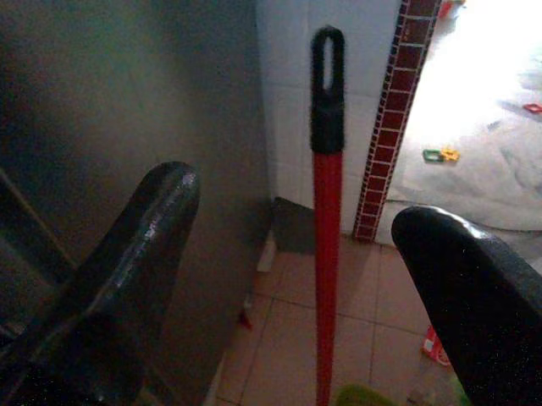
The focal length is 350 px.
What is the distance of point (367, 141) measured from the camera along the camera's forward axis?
2.913 feet

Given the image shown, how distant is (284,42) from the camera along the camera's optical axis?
0.786 meters

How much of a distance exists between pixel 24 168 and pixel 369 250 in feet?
3.209

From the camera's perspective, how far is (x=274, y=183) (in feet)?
3.520

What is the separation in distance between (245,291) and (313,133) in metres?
0.742

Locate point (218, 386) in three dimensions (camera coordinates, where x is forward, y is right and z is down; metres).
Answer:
(0.820, -0.133, 0.445)

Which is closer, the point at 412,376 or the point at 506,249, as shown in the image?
the point at 506,249

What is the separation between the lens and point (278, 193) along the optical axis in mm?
1094

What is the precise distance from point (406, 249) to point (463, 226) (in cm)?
2.1

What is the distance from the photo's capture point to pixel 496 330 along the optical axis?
6.5 cm

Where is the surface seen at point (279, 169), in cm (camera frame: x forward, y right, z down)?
(103.0, 1.6, -9.8)

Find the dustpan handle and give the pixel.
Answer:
[328,212]

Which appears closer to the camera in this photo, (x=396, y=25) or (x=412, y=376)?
(x=396, y=25)

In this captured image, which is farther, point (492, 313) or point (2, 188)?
point (2, 188)

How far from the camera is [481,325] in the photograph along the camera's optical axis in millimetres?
69

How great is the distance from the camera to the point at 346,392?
725mm

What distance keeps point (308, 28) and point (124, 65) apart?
518 millimetres

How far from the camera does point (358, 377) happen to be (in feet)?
2.725
